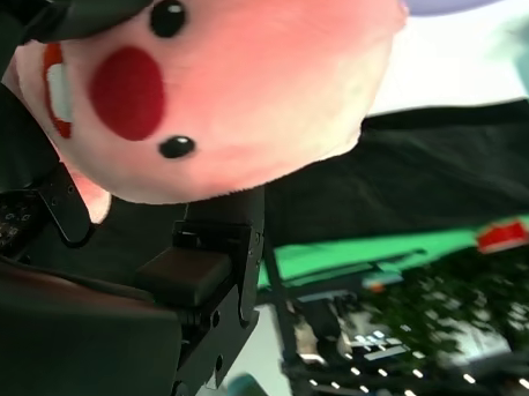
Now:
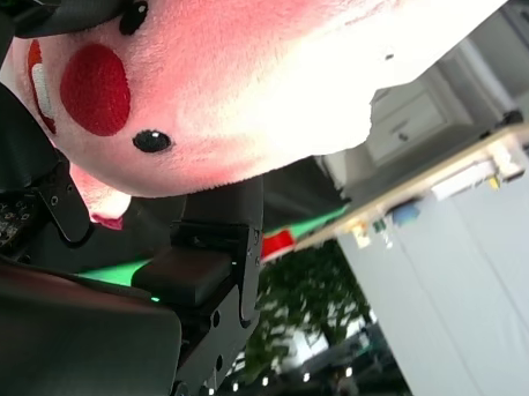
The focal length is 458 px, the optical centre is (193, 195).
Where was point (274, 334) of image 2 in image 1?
[444, 326]
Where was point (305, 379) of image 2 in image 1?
[469, 380]
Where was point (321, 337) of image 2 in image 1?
[501, 339]
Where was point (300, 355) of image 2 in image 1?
[470, 353]
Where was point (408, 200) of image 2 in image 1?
out of view
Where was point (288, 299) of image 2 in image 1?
[461, 291]
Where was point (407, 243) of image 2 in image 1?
out of view
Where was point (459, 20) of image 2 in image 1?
out of view
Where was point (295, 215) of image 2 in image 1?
out of view
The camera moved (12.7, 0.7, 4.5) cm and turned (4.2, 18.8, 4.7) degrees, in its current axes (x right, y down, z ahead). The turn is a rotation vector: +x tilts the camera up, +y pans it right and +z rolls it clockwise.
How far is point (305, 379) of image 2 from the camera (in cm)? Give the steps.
In image 1: (469, 380)
Lens distortion: small
Without the rotation = (469, 380) rotated by (-4.2, -18.8, -4.7) degrees = (311, 378)
Disparity in x = 311 - 305 = 6 px, too small to triangulate
Depth ~ 548.3 cm
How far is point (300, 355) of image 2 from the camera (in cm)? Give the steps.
In image 1: (470, 353)
Lens distortion: small
Without the rotation = (470, 353) rotated by (-4.2, -18.8, -4.7) degrees = (309, 353)
Disparity in x = 309 - 300 = 9 px, too small to triangulate
Depth ~ 476.5 cm
